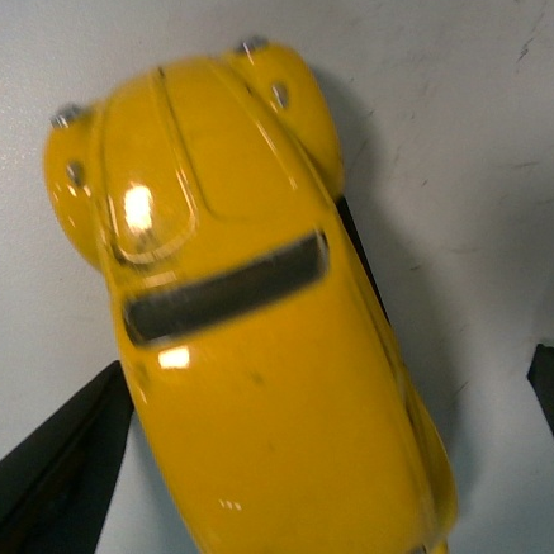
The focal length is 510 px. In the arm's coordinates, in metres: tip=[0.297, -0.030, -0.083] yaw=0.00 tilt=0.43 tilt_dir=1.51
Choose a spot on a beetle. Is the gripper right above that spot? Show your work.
Beetle: at (241, 326)
Where the gripper would land: (307, 369)
Gap right in the image: about -0.013 m
Gap up in the image: about 0.014 m
Image right, in the arm's axes = (cos(yaw), sin(yaw)) = (cos(0.00), sin(0.00)) = (1.000, 0.000)
Image up, in the arm's axes = (-sin(yaw), cos(yaw)) = (0.000, 1.000)
Move = gap right * image right + gap up * image up = -0.013 * (1.000, 0.000) + 0.014 * (0.000, 1.000) = (-0.013, 0.014) m
Goal = tip + move = (0.297, -0.030) + (-0.013, 0.014) = (0.284, -0.016) m
Length of the move = sqrt((-0.013)^2 + 0.014^2) = 0.019 m
Lined up (within 0.02 m)? 0.019 < 0.02, so yes
